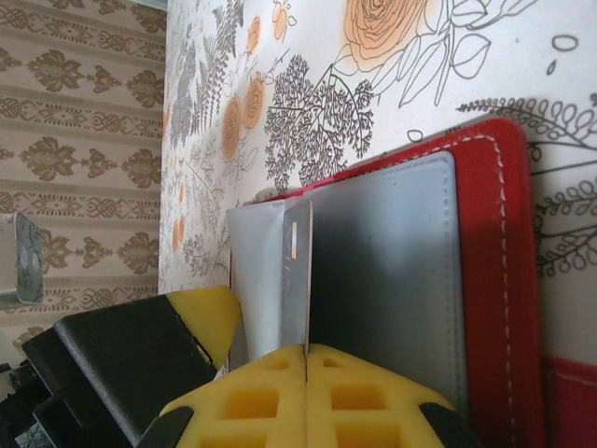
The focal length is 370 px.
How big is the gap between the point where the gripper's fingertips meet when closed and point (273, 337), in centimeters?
4.6

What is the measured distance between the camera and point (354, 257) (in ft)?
0.329

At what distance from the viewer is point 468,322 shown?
6.8 centimetres

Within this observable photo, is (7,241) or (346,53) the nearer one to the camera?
(346,53)

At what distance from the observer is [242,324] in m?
0.163

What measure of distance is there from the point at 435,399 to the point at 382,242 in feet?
0.122

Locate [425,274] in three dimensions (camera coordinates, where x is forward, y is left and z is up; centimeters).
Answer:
(7.8, -2.7, -1.1)

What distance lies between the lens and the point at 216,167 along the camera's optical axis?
0.259m

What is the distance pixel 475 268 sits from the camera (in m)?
0.068

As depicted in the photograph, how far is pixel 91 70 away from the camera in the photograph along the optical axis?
0.587 m

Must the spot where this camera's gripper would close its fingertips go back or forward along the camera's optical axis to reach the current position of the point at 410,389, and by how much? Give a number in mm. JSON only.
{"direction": "back", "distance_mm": 26}

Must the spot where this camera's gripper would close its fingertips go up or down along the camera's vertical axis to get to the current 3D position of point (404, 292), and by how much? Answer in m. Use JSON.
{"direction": "up", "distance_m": 0.020}

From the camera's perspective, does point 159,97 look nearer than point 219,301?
No

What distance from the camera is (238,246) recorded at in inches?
6.41

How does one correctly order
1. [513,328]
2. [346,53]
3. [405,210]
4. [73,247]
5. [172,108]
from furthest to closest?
[73,247] → [172,108] → [346,53] → [405,210] → [513,328]

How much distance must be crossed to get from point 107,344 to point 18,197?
0.533 m

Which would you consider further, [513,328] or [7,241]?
[7,241]

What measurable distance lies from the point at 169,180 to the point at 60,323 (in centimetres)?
37.3

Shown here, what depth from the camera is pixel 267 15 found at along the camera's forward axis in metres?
0.183

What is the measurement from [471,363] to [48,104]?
675 millimetres

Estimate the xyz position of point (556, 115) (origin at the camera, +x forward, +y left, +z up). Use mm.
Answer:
(61, -43, 18)

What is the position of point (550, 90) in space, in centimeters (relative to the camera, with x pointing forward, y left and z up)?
(6.2, -4.3, 2.3)

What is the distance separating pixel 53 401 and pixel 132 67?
0.633 metres

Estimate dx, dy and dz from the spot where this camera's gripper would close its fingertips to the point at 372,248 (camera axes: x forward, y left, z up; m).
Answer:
(0.000, -0.017, 0.029)

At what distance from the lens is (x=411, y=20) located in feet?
0.303

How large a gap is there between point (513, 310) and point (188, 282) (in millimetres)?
306

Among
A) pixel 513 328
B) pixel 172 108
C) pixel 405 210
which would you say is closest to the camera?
pixel 513 328
